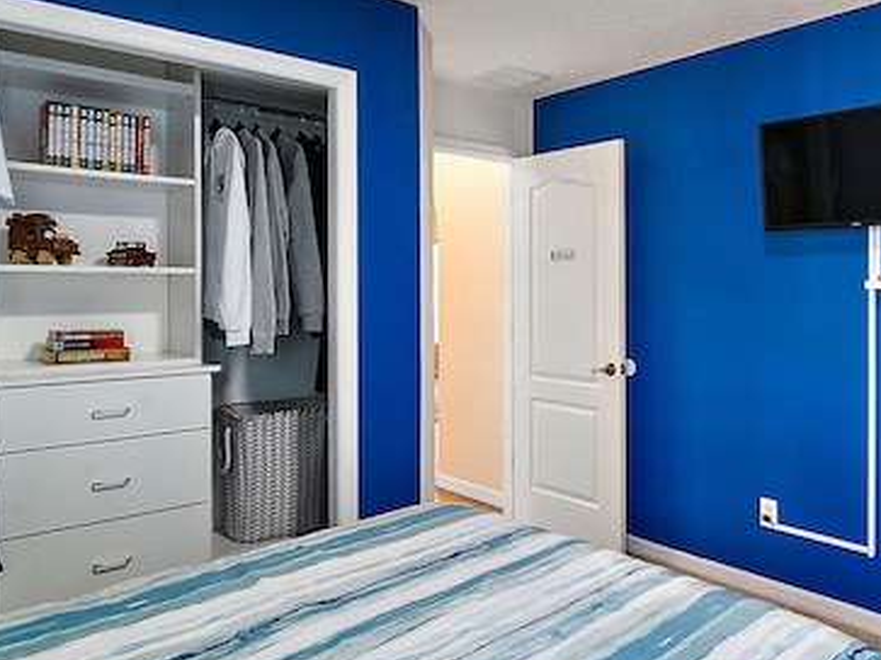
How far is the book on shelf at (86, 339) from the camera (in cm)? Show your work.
Edge pixels: (47, 340), (125, 338)
Real span ≈ 27.4 cm
Apparent span = √((125 - 47)² + (340 - 338)²) = 78 px
Focal length ≈ 730 px
Distance = focal length · real span / apparent span = 730 · 27.4 / 78 = 256.4 cm
